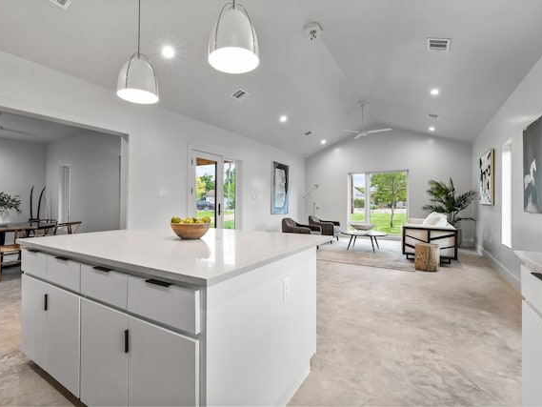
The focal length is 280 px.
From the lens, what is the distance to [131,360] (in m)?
1.18

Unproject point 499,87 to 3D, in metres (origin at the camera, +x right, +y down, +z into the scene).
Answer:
(3.10, -1.58, 3.89)

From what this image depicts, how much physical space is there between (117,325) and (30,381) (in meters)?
1.12

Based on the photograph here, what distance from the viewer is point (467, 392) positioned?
170 centimetres

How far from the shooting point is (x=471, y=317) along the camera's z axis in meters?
2.76

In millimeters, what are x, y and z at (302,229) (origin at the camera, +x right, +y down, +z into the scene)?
(688, 568, 6219)

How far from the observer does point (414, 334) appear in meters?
2.42

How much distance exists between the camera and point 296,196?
354 inches

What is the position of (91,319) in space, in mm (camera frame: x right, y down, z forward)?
(-871, 563, 1330)

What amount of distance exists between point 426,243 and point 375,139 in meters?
4.29

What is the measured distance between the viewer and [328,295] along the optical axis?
334 centimetres

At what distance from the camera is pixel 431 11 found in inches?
107

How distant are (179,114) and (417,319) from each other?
4.37 metres

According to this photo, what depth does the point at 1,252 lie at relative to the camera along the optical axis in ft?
12.7

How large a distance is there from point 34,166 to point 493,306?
9.34 metres

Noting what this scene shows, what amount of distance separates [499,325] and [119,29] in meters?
4.56

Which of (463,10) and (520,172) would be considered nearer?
(463,10)

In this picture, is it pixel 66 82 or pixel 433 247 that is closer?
pixel 66 82

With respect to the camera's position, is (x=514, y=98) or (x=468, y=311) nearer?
(x=468, y=311)

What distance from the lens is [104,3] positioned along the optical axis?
7.96 ft

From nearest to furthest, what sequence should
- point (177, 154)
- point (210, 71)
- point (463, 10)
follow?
point (463, 10)
point (210, 71)
point (177, 154)

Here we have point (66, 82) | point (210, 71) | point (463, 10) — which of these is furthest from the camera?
point (210, 71)

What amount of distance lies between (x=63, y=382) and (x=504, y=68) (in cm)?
505
